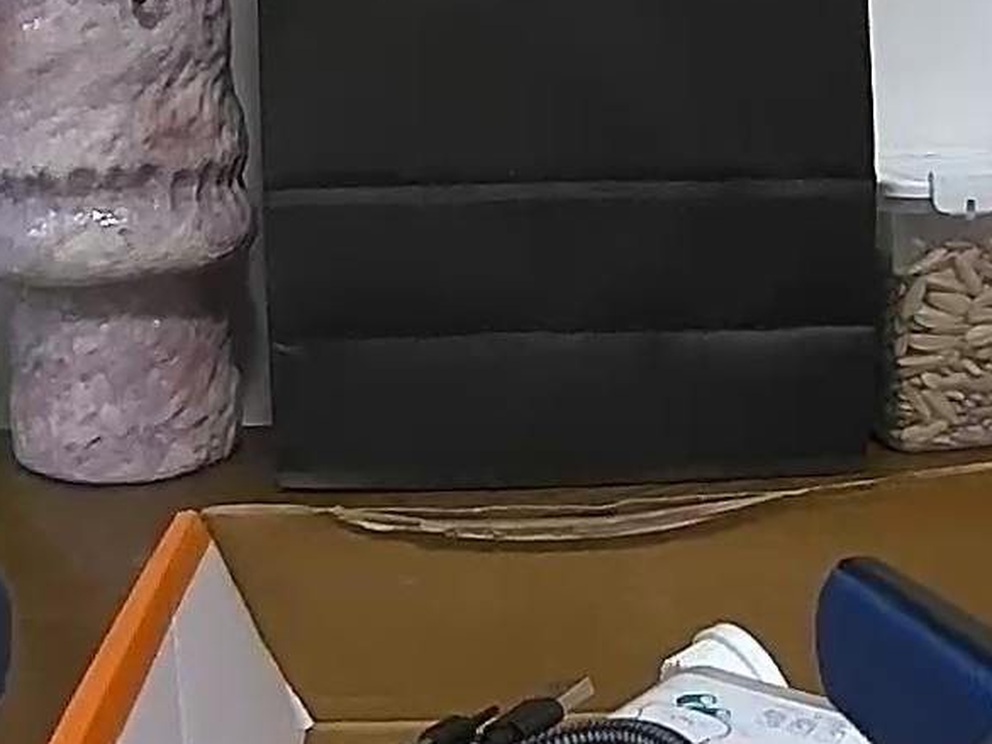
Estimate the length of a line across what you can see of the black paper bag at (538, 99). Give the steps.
True span ~ 25.4 cm
Opposite edges: (254, 113), (873, 83)
Apparent span = sqrt((873 - 254)**2 + (113 - 83)**2) = 620 px
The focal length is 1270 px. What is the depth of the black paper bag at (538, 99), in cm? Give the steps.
Distance from the camera = focal length * true span / apparent span = 1270 * 25.4 / 620 = 52.0 cm
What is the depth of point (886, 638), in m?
0.120
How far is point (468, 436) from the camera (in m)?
0.525
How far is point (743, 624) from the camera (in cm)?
31.6
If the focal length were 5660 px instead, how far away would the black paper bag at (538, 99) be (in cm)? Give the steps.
Distance from the camera = focal length * true span / apparent span = 5660 * 25.4 / 620 = 231.9 cm
